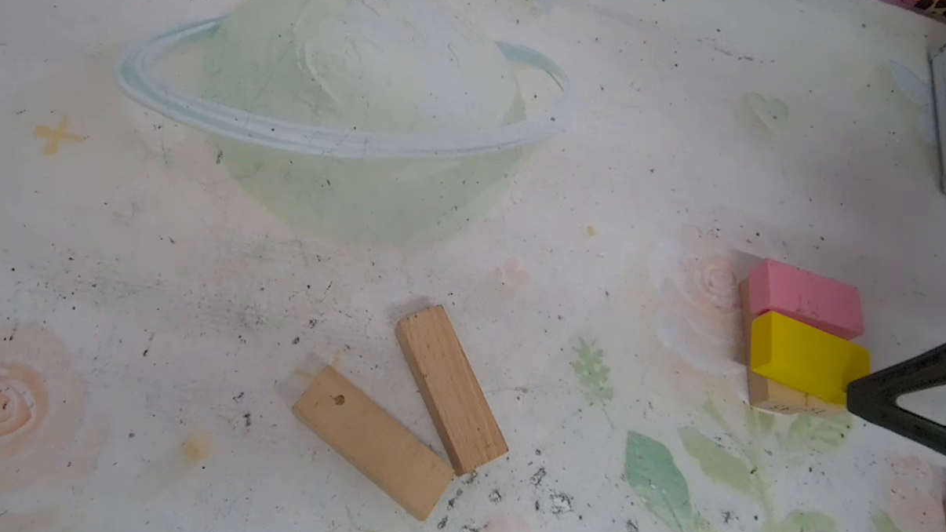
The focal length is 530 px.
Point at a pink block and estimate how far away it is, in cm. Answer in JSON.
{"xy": [788, 290], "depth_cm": 29.8}
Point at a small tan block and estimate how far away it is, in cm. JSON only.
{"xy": [338, 411], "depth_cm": 23.9}
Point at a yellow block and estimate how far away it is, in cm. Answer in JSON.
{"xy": [798, 356], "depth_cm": 28.2}
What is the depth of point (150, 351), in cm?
24.6
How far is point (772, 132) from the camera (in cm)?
38.6
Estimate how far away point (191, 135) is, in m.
0.29
